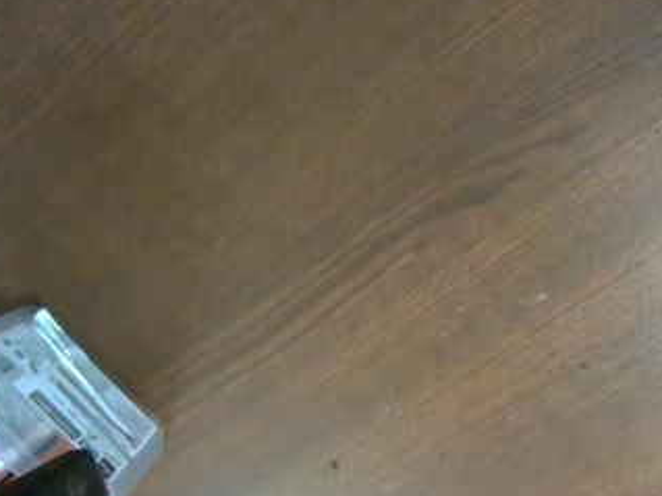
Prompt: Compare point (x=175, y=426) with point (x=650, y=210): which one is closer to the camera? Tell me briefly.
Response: Closer: point (x=650, y=210)

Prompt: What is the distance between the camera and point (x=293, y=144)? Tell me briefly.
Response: That's 35.3 cm.

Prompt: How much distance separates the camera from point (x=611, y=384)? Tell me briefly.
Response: Roughly 34.8 cm from the viewpoint.

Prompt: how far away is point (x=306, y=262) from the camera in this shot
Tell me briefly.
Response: 36.7 cm from the camera.

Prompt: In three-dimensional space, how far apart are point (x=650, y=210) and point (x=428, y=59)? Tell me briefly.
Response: It comes to 13.5 cm.

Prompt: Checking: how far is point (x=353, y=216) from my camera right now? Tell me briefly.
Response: Estimated at 35.5 cm.

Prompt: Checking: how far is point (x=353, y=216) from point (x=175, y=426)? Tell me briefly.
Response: approx 16.6 cm

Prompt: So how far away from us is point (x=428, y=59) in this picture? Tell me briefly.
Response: 32.8 cm from the camera.

